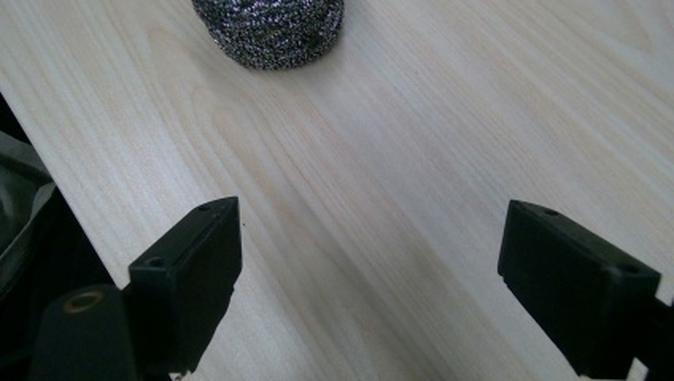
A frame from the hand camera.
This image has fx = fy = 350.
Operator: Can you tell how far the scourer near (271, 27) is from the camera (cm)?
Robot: 12.1
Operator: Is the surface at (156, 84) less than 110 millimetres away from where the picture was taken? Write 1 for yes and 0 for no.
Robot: 0
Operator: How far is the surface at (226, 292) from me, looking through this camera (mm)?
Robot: 84
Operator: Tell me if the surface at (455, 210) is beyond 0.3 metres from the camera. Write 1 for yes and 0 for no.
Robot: 0
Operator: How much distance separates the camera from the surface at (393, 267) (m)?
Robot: 0.134
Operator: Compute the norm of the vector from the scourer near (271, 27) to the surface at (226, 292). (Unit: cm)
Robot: 9.0
